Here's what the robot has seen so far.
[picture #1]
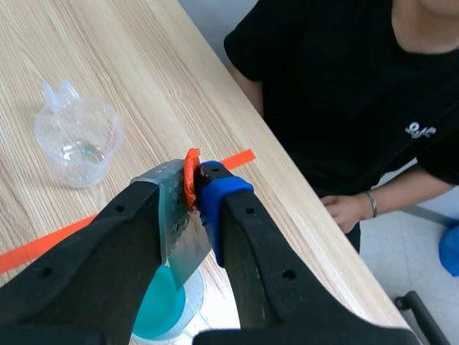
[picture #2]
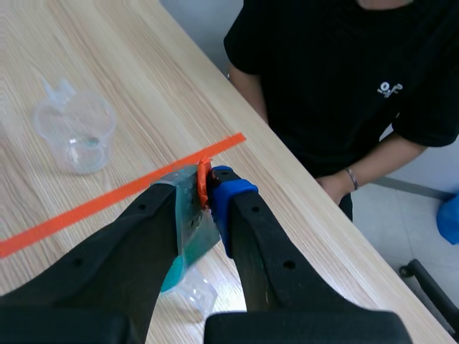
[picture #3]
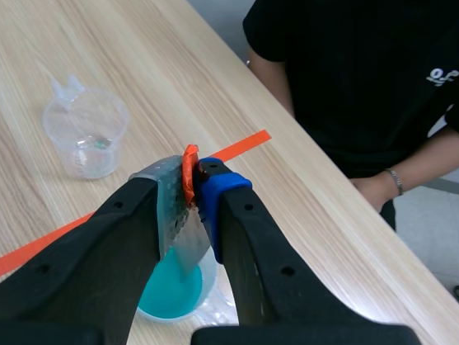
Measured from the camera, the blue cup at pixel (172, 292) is 35.7 cm away.
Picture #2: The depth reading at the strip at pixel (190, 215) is 11.7 cm.
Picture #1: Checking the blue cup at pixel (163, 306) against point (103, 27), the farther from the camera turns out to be point (103, 27).
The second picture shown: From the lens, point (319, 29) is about 47.9 cm away.
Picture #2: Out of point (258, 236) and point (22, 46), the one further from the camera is point (22, 46).
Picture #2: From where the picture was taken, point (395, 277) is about 46.5 cm away.
